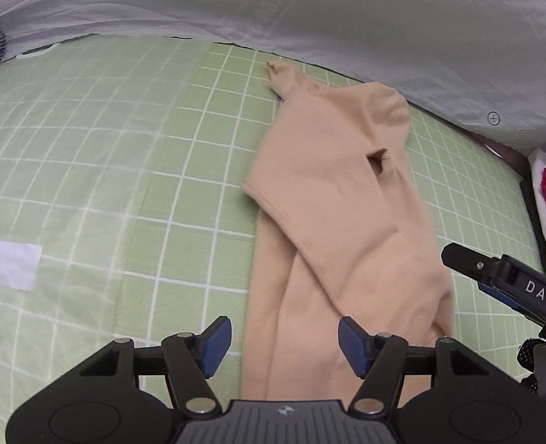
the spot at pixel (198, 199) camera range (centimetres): 24
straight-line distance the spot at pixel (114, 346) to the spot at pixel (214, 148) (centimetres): 22
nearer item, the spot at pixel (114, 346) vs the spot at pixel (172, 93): spot at pixel (114, 346)
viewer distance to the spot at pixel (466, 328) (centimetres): 25
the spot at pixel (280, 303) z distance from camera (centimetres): 20
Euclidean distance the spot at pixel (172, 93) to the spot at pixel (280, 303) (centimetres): 26
